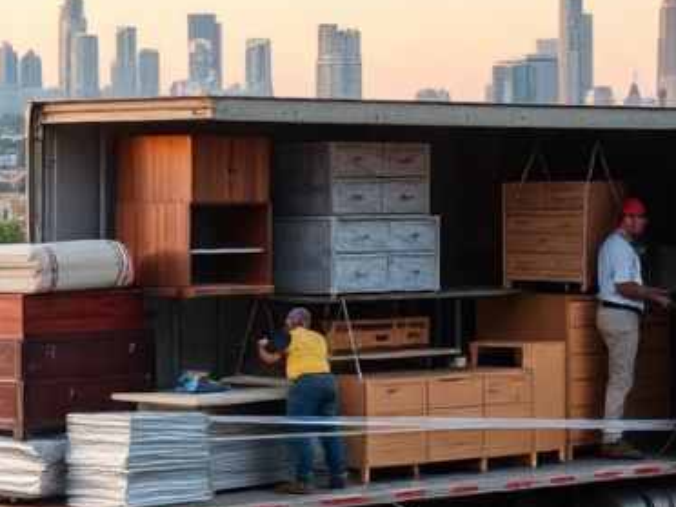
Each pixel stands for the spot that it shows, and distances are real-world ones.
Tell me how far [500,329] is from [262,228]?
8.98 feet

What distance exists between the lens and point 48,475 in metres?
14.2

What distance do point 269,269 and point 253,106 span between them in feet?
5.55

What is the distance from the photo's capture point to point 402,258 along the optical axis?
16.7 meters

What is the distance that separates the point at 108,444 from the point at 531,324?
15.5ft

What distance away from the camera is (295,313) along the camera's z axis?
1535 centimetres

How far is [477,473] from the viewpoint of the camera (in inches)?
644

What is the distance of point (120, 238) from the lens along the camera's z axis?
52.3ft

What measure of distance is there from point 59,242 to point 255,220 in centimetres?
140

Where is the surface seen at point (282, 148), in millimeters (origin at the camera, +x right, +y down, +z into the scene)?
(-373, -708, 16578)

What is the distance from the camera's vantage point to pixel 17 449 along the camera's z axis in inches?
559

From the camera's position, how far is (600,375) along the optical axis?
57.3 ft

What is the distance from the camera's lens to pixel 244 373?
55.2ft

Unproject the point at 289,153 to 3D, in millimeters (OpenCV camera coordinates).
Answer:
(-323, -670, 16546)

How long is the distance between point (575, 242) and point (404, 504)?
9.63ft

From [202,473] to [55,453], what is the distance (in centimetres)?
88

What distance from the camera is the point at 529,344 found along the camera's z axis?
17025mm

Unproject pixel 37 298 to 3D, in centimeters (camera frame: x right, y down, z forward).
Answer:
(-178, 27, 1456)
